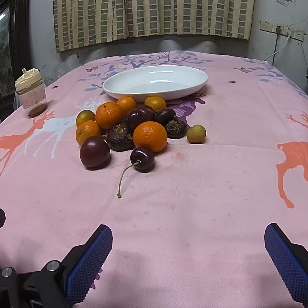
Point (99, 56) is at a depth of 1307 millimetres.
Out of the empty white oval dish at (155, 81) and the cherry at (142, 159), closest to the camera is the cherry.
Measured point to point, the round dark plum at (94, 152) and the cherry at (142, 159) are 63 millimetres apart.
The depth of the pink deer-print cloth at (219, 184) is 198 millimetres.
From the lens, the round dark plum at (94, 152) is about 231 millimetres away.
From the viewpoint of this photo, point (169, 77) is 511 millimetres away.
